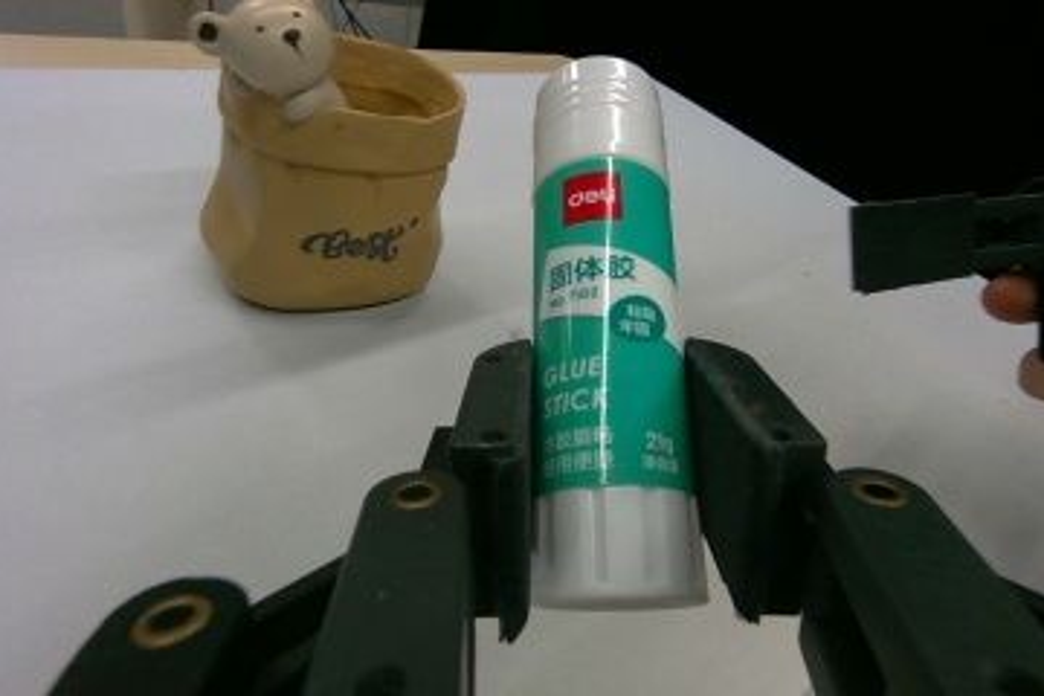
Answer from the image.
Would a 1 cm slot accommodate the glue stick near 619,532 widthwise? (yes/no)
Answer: no
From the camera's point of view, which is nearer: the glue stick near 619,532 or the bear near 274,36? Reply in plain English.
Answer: That would be the glue stick.
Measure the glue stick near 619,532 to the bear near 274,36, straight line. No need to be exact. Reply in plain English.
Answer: My estimate is 16 cm.
